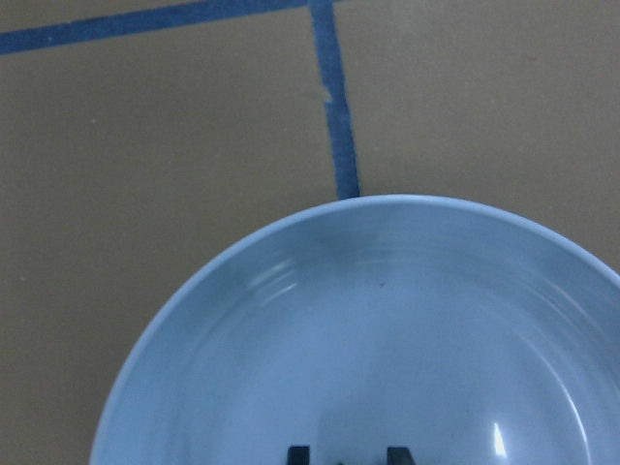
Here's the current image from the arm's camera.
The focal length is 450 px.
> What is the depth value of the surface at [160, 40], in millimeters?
184
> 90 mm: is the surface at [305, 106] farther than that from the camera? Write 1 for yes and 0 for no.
1
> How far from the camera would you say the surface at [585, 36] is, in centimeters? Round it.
18
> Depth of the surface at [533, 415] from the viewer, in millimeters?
161
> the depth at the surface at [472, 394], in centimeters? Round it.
16
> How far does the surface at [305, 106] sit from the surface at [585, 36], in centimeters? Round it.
11
